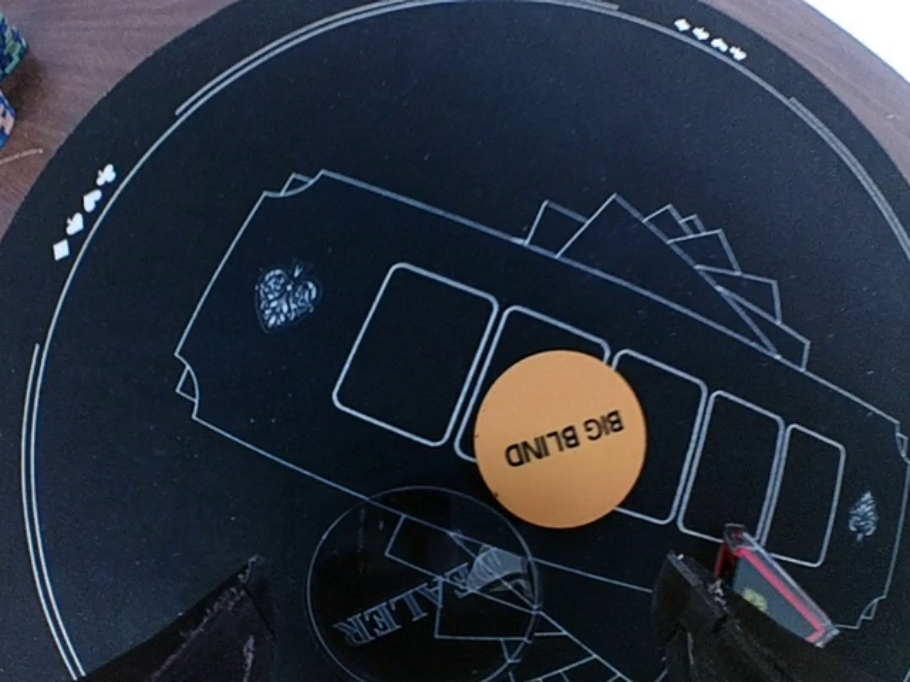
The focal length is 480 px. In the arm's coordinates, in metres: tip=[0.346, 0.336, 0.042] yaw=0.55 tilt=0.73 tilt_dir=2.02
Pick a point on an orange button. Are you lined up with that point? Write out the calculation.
Orange button: pixel (560, 439)
Going straight down, the gripper lands at: (461, 574)
Gap right in the image ≈ 0.027 m
Gap up in the image ≈ 0.036 m
Image right, in the arm's axes = (cos(yaw), sin(yaw)) = (cos(0.55), sin(0.55)) = (0.853, 0.523)
Image up, in the arm's axes = (-sin(yaw), cos(yaw)) = (-0.523, 0.853)
Move = gap right · image right + gap up · image up = 0.027 · (0.853, 0.523) + 0.036 · (-0.523, 0.853) = (0.004, 0.045) m
New position = tip + move = (0.346, 0.336) + (0.004, 0.045) = (0.350, 0.381) m
Length of the move = √(0.004² + 0.045²) = 0.045 m
Lined up (within 0.02 m)? 0.045 ≥ 0.02, so no
